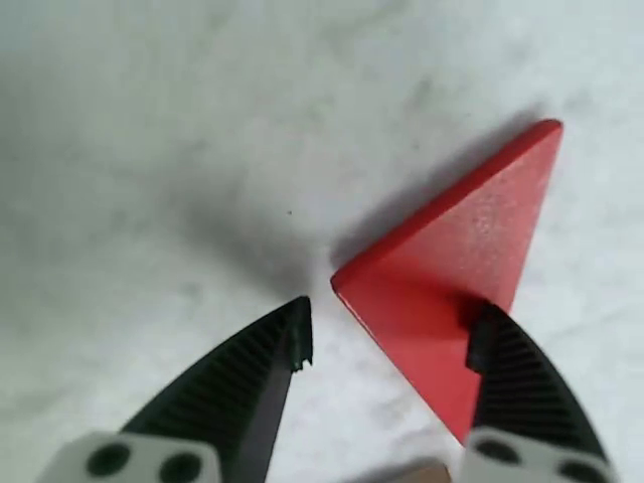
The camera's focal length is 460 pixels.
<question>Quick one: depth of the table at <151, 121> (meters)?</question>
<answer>0.109 meters</answer>
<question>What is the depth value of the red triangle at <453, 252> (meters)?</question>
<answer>0.126 meters</answer>
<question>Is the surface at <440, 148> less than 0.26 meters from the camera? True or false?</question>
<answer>true</answer>
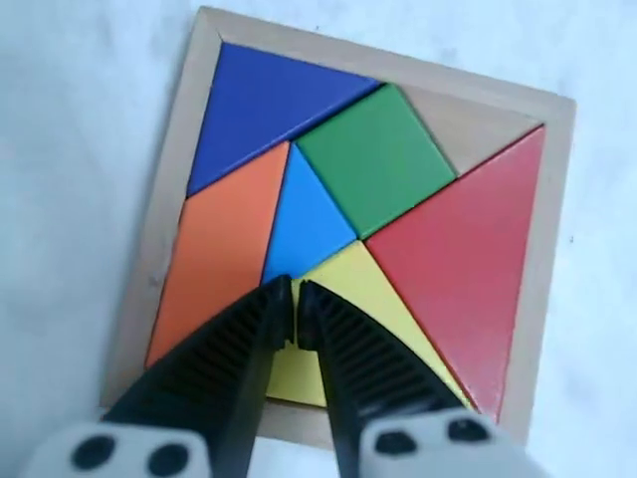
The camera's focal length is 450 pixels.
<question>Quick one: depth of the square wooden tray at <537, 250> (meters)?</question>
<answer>0.141 meters</answer>
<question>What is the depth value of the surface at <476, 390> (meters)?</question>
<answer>0.137 meters</answer>
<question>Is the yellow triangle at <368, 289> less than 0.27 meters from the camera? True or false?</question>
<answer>true</answer>
